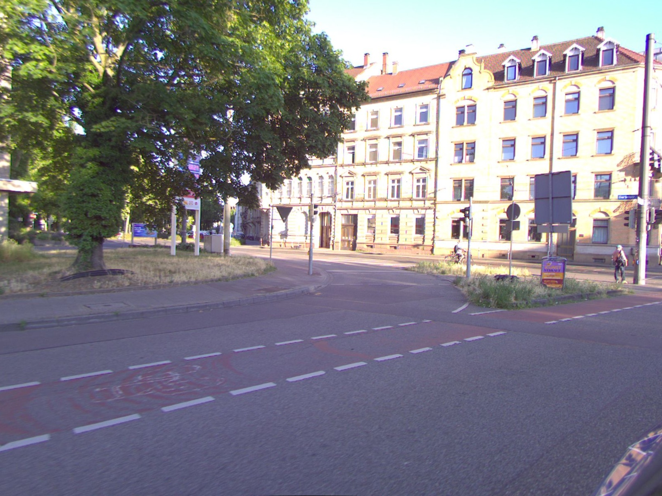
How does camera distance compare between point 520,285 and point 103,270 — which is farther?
point 520,285

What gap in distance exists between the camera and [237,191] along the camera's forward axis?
16.8m

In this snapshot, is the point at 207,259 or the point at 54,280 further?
the point at 207,259

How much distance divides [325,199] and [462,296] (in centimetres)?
3487

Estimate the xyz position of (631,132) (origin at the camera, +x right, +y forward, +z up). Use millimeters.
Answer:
(23378, 33117, 8729)

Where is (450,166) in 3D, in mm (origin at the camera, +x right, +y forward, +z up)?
(11348, 39517, 7444)

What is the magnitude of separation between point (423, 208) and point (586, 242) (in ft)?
45.1

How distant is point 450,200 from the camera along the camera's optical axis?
39.5 m

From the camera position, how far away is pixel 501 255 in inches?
1479

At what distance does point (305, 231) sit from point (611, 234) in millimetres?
28974

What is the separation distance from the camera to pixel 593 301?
11896 millimetres

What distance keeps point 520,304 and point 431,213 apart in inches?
1203

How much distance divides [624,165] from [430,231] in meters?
15.8

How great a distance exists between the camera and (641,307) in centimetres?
1072

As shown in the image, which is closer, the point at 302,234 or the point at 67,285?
the point at 67,285

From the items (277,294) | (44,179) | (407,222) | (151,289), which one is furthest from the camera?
(407,222)

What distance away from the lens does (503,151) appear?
123 feet

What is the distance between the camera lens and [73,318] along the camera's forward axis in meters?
7.38

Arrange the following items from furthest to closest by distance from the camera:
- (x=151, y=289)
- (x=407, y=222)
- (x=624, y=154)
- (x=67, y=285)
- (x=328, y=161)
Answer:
(x=328, y=161) → (x=407, y=222) → (x=624, y=154) → (x=151, y=289) → (x=67, y=285)

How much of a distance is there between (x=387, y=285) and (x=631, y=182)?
2880 centimetres

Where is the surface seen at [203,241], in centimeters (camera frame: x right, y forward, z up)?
(-865, 2751, 41)

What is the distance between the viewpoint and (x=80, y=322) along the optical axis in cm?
743

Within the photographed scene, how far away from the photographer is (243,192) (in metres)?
16.6
